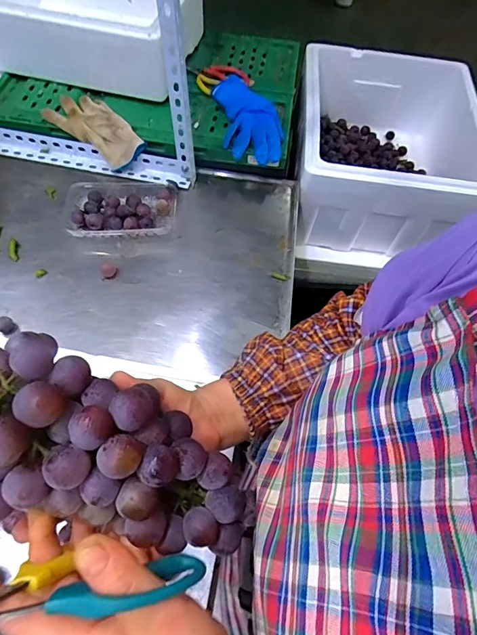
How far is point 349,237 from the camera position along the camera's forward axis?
832mm

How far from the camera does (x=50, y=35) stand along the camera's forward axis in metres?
0.693

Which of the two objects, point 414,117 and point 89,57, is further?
point 414,117

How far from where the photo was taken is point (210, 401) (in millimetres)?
367

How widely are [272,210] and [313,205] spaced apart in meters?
0.096

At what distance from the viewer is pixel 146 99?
0.753 m

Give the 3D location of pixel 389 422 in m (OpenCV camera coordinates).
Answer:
(0.083, 0.058, 0.219)

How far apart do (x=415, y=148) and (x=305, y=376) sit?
840 mm

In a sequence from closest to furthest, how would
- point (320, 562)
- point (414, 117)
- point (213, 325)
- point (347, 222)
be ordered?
1. point (320, 562)
2. point (213, 325)
3. point (347, 222)
4. point (414, 117)

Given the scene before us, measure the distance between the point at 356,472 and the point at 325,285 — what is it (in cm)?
70.8

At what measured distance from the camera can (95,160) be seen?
2.382 ft

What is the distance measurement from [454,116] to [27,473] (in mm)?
1101

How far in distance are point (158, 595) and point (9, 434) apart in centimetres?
11.4

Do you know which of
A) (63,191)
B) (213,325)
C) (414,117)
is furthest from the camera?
(414,117)

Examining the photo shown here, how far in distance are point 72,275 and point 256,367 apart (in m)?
0.399

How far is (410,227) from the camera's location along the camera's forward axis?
2.561 feet

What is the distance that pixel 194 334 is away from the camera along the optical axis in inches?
23.27

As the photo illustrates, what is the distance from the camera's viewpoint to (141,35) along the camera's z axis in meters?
0.661

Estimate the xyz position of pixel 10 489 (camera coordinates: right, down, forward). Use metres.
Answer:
(-0.128, 0.097, 0.223)

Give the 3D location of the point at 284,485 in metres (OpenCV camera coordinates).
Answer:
(0.032, 0.118, 0.279)

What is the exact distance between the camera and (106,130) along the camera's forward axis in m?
0.708

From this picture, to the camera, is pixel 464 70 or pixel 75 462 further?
pixel 464 70

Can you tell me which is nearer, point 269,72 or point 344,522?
point 344,522
